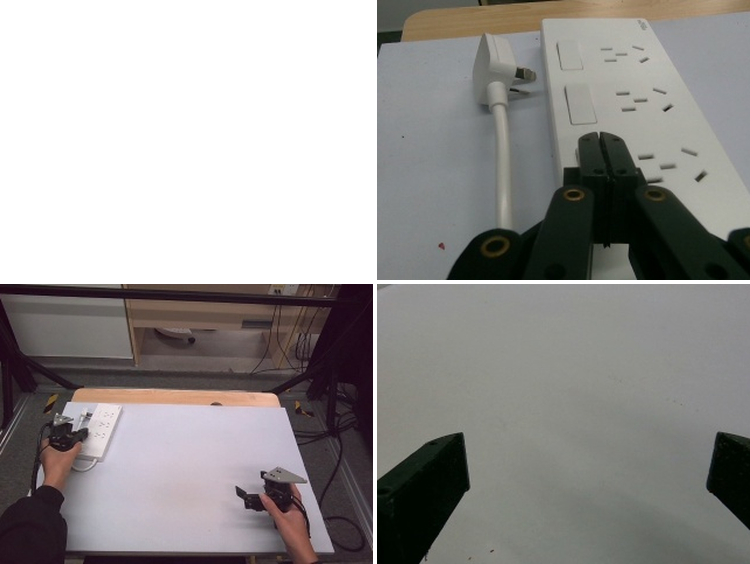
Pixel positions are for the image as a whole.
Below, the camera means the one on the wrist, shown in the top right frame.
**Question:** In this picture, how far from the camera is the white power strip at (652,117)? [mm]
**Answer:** Approximately 138 mm

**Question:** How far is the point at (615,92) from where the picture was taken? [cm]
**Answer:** Approximately 14.9 cm

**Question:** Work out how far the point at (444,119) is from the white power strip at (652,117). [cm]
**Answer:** Approximately 12.8 cm

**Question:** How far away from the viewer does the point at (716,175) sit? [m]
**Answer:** Approximately 0.117 m

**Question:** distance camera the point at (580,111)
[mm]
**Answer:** Approximately 138 mm

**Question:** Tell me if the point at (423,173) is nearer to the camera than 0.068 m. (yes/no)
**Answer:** No

